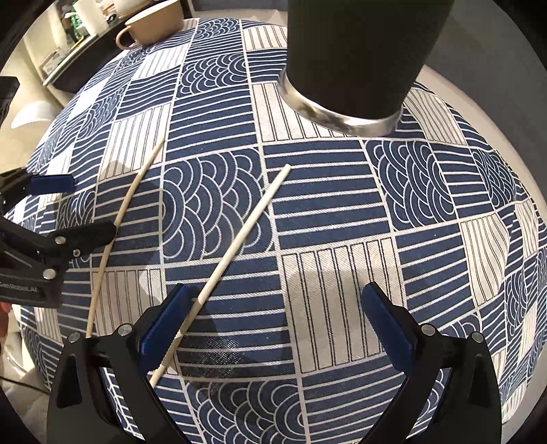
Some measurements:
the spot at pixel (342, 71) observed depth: 10 cm.
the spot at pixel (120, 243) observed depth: 12 cm.
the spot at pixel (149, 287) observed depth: 11 cm.
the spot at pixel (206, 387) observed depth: 10 cm.
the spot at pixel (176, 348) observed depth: 10 cm.
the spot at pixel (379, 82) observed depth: 10 cm.
